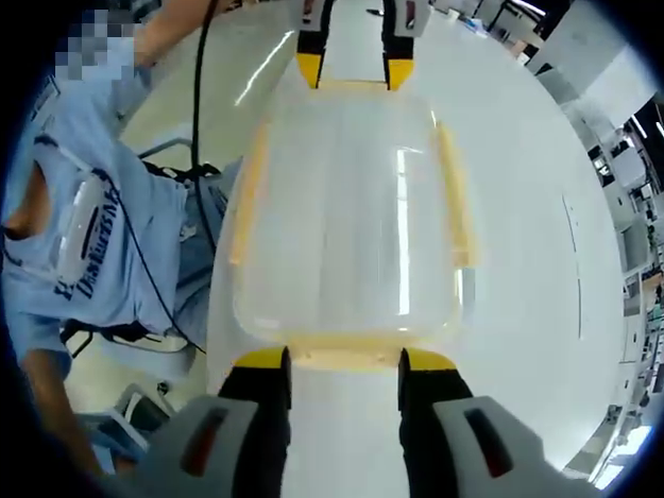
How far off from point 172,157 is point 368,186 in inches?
45.54

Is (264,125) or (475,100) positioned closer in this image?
(264,125)

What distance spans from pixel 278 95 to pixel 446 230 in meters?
0.291

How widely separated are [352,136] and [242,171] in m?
0.134

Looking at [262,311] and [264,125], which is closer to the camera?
[262,311]

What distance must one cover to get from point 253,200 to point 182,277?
0.821 ft

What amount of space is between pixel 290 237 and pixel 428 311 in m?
0.149

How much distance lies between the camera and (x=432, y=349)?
0.607 feet

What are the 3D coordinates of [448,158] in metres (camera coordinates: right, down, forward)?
(0.152, -0.121, 0.249)

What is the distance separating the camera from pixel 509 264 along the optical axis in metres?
0.215

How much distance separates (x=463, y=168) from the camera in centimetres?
24.8

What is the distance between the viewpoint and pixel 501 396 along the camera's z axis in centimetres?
16.8

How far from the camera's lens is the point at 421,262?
0.209 m

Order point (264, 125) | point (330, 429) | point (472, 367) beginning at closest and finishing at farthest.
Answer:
point (330, 429)
point (472, 367)
point (264, 125)

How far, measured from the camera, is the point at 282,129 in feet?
0.798

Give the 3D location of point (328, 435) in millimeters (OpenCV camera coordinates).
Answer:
(-6, 176, 156)

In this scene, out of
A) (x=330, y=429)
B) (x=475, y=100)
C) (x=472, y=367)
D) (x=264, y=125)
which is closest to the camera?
(x=330, y=429)

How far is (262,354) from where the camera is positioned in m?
0.093

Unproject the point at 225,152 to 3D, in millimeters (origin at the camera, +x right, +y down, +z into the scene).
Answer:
(-582, -523, 1034)

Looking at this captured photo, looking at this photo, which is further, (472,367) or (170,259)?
(170,259)

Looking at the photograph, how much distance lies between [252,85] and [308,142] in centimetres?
153.5

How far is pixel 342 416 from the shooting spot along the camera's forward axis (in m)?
0.163

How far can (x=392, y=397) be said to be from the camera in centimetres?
17.0
